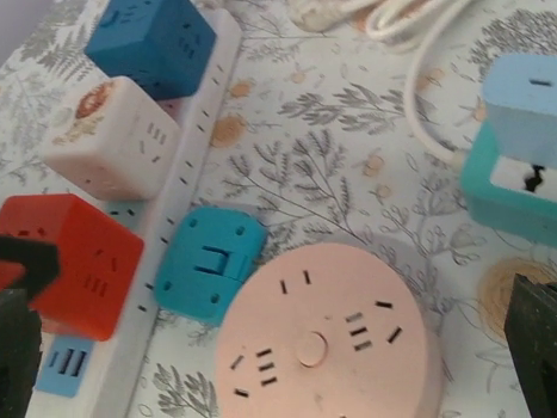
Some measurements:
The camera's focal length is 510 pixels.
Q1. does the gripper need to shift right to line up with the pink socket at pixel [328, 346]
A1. yep

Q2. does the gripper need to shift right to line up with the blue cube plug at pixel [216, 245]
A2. nope

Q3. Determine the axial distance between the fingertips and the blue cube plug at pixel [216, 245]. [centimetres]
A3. roughly 16.9 cm

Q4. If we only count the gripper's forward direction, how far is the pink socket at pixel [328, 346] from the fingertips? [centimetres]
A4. roughly 9.0 cm

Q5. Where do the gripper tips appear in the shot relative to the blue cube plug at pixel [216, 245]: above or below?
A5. below

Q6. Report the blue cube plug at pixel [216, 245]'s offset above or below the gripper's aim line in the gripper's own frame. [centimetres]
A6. 11.3 cm down

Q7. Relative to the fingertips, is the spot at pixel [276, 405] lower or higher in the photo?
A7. lower

